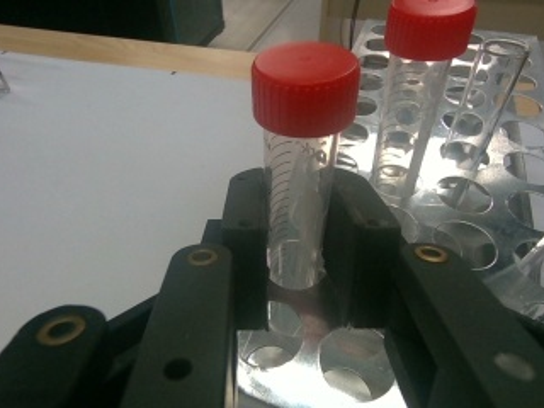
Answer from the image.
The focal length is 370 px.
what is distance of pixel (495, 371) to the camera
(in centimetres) 4.8 centimetres
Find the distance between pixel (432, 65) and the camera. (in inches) 3.7 inches
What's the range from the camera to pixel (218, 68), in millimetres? 398 millimetres
